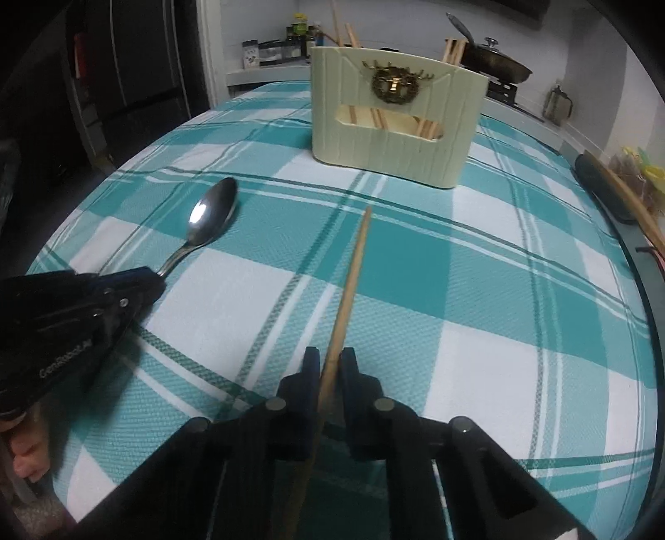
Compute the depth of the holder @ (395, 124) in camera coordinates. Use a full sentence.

The range from the camera to the holder @ (395, 124) is 18.4 cm.

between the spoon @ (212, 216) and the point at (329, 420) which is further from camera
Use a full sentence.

Comparing how far the spoon @ (212, 216) and the point at (329, 420) are from the camera, the farther is the spoon @ (212, 216).

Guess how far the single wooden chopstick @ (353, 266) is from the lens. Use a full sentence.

Along the camera's viewing axis, the single wooden chopstick @ (353, 266) is 15.7 cm out.

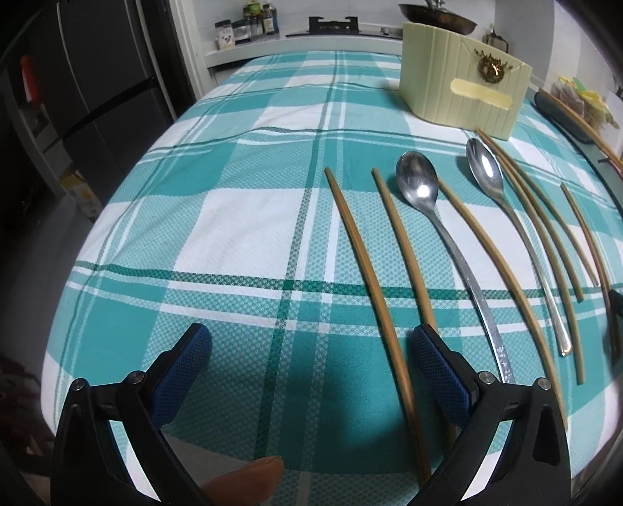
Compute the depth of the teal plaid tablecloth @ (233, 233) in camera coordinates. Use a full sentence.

The range from the camera to the teal plaid tablecloth @ (233, 233) is 15.2 cm.

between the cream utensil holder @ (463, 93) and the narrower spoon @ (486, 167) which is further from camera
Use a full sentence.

Comparing how far the cream utensil holder @ (463, 93) and the narrower spoon @ (486, 167) are from the camera, the farther is the cream utensil holder.

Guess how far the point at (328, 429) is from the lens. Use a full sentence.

Along the camera's viewing axis, the point at (328, 429) is 8.7 cm out.

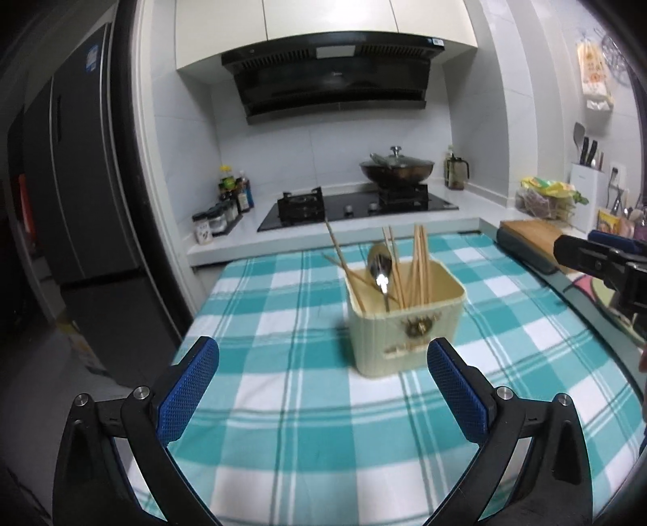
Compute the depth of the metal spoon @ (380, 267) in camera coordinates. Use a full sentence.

The range from the camera to the metal spoon @ (380, 267) is 37.9 cm.

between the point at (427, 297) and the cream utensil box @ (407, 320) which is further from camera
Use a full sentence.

Comparing how far the point at (427, 297) and the cream utensil box @ (407, 320) are from the camera, the farther is the point at (427, 297).

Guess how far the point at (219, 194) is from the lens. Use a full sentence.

Along the camera's viewing axis, the point at (219, 194) is 109.3 cm out.

